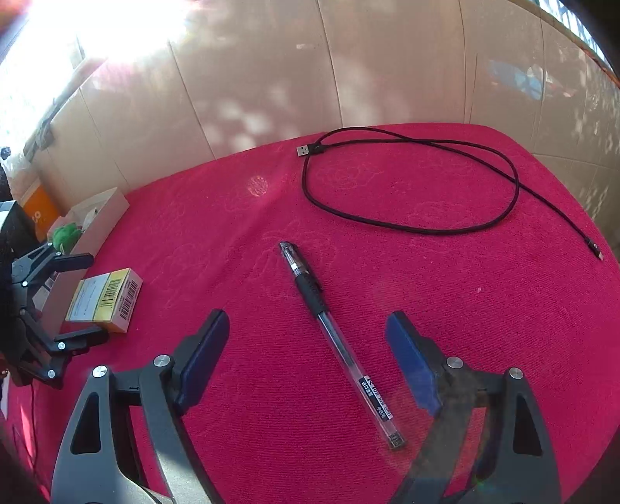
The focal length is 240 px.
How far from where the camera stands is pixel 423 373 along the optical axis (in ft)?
0.219

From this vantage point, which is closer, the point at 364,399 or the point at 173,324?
the point at 364,399

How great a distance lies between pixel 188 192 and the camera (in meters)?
0.278

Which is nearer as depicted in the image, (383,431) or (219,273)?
(383,431)

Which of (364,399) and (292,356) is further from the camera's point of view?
(292,356)

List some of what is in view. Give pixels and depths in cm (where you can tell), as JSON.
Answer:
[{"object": "black braided USB cable", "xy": [426, 229]}, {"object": "gel pen", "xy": [339, 343], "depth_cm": 11.5}]

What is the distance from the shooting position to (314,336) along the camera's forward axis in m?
0.128

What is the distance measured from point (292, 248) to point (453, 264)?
0.110 metres

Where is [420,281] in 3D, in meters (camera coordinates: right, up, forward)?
(0.069, -0.018, 0.133)

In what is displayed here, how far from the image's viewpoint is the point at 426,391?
62 mm

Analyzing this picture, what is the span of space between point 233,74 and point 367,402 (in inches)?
13.98

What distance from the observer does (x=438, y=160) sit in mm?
209

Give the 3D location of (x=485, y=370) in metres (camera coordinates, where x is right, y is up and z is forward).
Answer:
(0.094, -0.062, 0.088)

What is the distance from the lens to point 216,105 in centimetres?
26.6

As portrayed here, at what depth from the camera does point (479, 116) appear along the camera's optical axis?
25.4cm

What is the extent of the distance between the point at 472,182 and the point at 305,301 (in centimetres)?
18.8

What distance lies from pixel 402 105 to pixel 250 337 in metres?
0.331

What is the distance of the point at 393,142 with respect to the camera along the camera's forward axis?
248 millimetres
